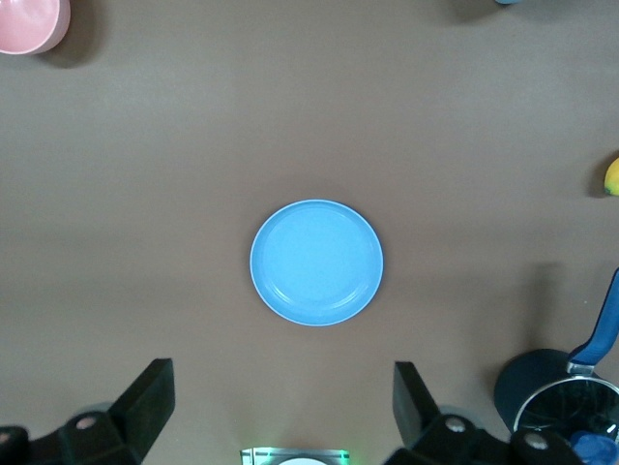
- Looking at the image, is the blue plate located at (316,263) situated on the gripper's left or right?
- Right.
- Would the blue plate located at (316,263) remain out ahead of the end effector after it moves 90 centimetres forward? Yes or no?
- No.
